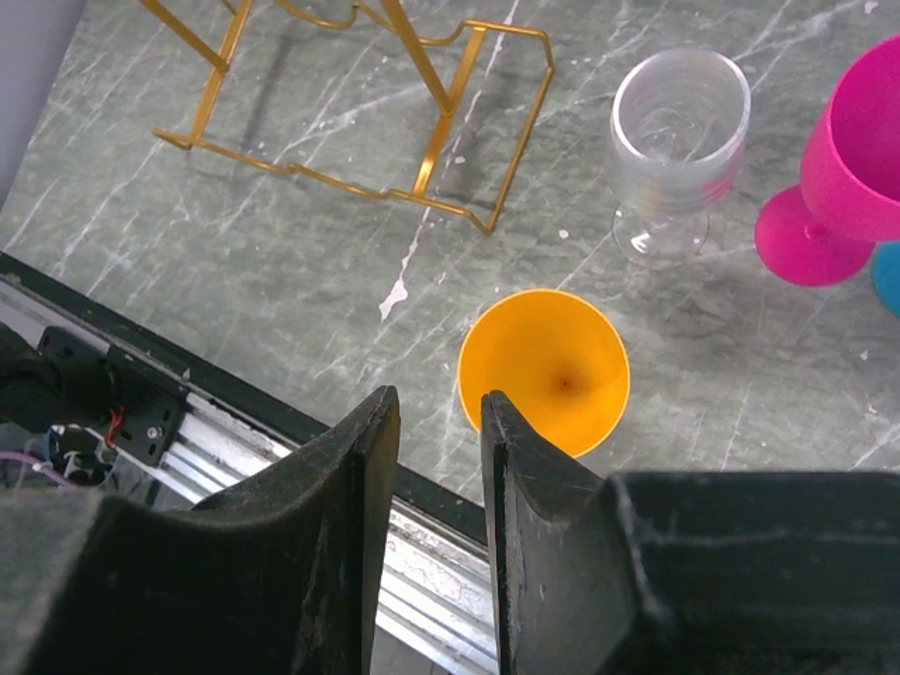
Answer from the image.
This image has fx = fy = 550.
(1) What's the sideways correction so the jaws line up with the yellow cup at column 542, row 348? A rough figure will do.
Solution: The left/right gap between the gripper fingers and the yellow cup at column 542, row 348 measures 5 centimetres right.
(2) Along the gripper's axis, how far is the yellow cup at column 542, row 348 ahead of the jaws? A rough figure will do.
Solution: Only counting the approach direction, the yellow cup at column 542, row 348 is forward of the fingertip plane by 12 centimetres.
